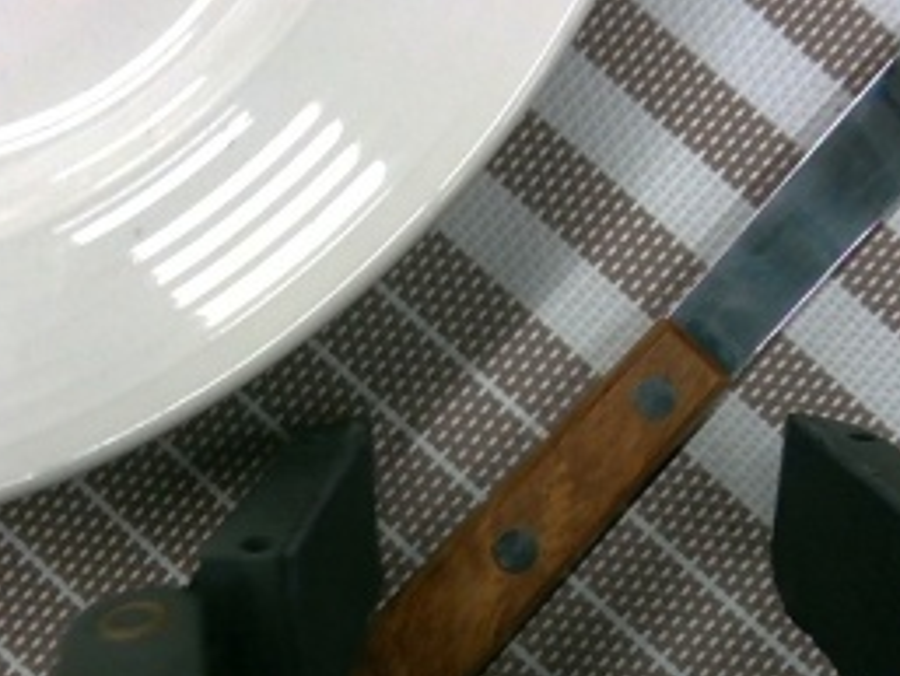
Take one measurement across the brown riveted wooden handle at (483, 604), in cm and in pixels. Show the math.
True size ≈ 1.3 cm
Opposite edges: (433, 559), (514, 632)
Apparent size = sqrt((514 - 433)^2 + (632 - 559)^2) = 109 px
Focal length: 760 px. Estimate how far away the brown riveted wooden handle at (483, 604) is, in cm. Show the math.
Depth = focal length * true size / apparent size = 760 * 1.3 / 109 = 9.1 cm
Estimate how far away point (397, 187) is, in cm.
8.3
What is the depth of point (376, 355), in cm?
11.0
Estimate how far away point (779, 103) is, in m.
0.112
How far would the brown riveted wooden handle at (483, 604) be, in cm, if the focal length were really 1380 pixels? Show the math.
Depth = focal length * true size / apparent size = 1380 * 1.3 / 109 = 16.5 cm
